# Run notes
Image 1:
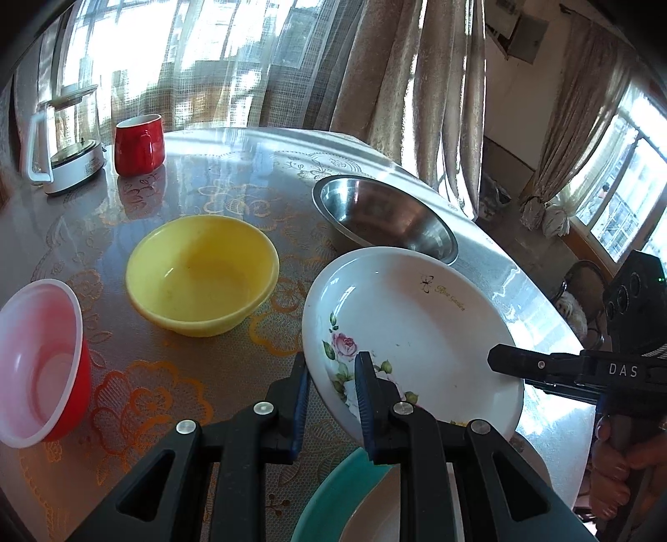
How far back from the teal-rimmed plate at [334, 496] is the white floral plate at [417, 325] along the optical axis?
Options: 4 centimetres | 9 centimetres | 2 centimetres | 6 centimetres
6 centimetres
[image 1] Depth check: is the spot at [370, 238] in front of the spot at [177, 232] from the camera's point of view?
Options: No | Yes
No
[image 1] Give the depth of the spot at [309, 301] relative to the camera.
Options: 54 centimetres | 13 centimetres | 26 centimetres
13 centimetres
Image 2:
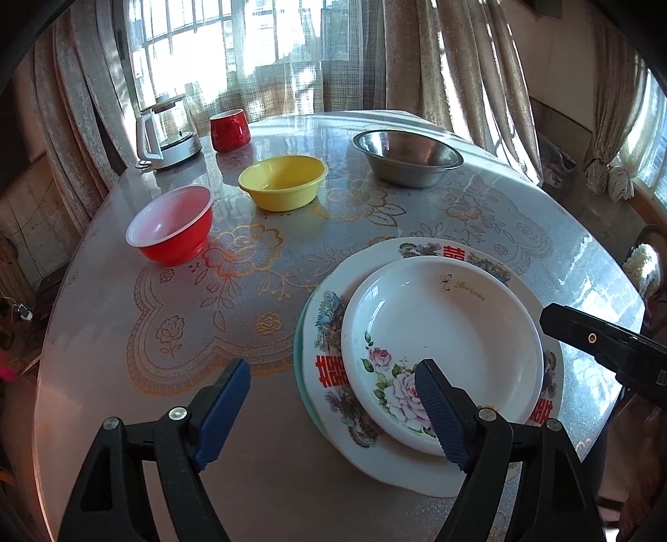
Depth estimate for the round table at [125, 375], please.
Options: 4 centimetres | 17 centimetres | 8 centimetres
17 centimetres
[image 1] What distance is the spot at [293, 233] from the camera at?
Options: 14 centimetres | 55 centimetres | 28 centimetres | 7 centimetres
28 centimetres
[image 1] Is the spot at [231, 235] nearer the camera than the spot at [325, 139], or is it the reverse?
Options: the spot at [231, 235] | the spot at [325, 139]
the spot at [231, 235]
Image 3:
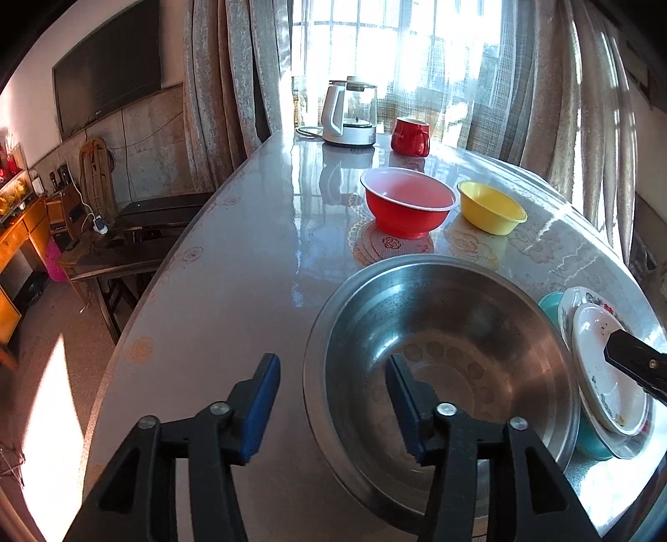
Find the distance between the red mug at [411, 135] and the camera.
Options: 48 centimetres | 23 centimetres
48 centimetres
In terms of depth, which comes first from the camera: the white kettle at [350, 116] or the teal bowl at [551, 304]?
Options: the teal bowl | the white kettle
the teal bowl
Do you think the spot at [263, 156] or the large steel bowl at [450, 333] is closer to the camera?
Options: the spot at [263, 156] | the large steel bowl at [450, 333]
the large steel bowl at [450, 333]
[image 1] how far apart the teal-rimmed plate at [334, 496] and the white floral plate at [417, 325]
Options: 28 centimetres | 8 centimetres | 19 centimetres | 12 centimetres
12 centimetres
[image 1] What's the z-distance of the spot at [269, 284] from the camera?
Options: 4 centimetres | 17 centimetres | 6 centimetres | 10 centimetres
17 centimetres
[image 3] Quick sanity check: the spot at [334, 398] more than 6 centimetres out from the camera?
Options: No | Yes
Yes
